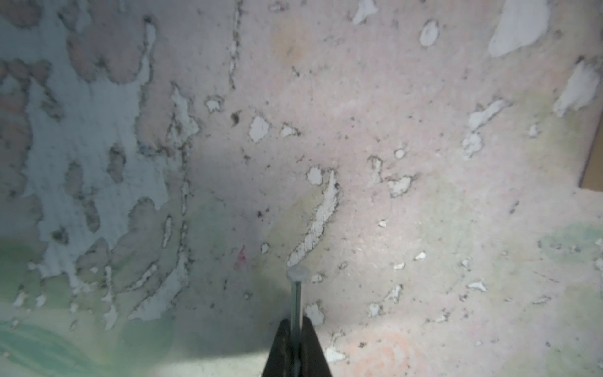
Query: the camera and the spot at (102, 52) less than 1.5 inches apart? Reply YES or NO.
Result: NO
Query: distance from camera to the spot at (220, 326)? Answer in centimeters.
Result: In camera coordinates, the spot at (220, 326) has a depth of 9.2 centimeters.
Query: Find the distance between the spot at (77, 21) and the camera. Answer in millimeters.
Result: In this image, the depth of the spot at (77, 21) is roughly 62 millimeters.
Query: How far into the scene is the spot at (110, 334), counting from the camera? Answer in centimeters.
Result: Relative to the camera, the spot at (110, 334) sits at a depth of 8.9 centimeters.
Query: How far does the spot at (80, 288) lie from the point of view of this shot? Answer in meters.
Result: The z-distance from the camera to the spot at (80, 288) is 0.083 meters.
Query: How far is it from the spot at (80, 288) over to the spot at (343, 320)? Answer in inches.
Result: The straight-line distance between the spot at (80, 288) and the spot at (343, 320) is 4.3 inches.
